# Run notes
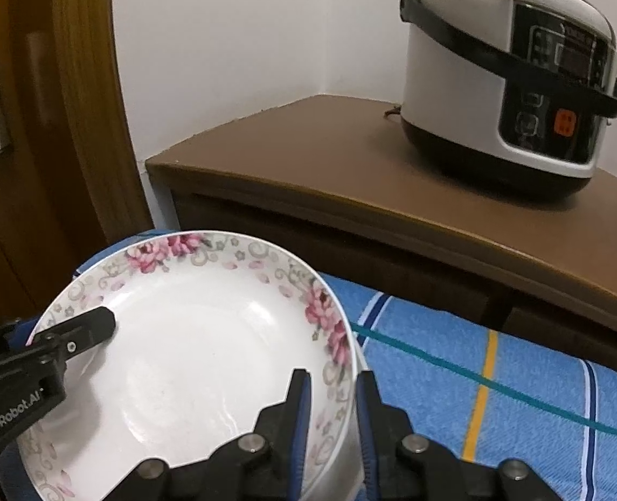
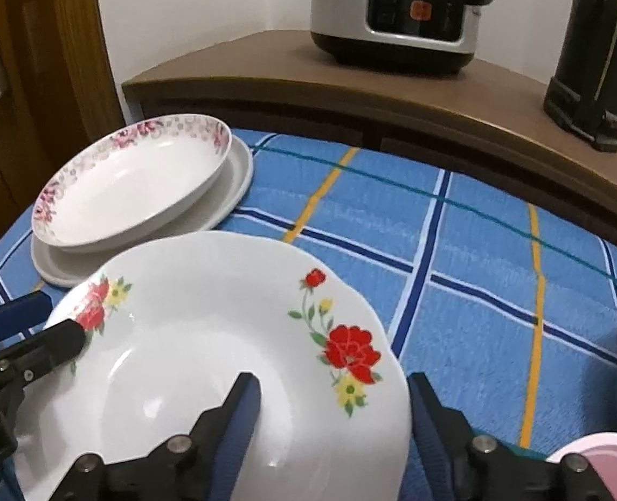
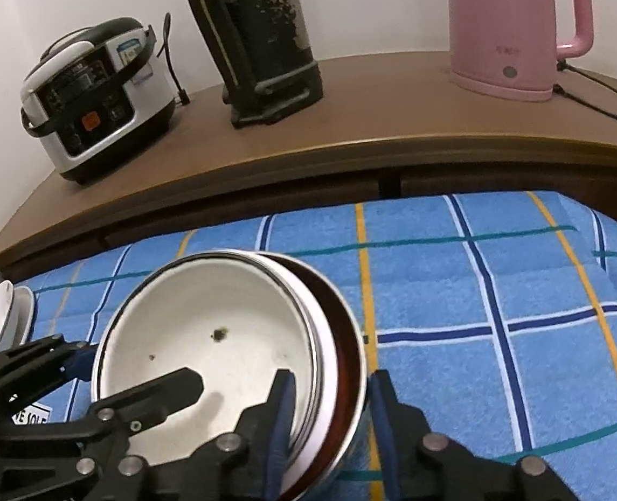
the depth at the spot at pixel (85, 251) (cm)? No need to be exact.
37 cm.

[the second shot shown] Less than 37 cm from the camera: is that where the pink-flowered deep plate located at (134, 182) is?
Yes.

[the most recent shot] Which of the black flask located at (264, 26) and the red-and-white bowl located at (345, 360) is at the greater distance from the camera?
The black flask.

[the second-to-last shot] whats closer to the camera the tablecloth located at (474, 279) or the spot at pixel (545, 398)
The spot at pixel (545, 398).

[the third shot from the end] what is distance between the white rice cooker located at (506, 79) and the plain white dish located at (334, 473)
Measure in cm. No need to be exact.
26 cm.

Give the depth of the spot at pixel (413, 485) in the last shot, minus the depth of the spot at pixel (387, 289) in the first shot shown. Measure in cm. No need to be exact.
-20 cm.

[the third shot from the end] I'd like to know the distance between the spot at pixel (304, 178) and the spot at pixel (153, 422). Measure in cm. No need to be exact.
21 cm.

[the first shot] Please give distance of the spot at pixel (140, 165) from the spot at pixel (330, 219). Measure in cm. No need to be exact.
23 cm.

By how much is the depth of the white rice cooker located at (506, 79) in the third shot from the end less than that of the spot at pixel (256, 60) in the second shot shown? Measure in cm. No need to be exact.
20 cm.

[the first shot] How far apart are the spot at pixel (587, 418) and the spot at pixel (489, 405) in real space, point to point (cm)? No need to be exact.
7 cm.

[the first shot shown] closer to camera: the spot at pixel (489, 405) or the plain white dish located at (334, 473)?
The plain white dish located at (334, 473).

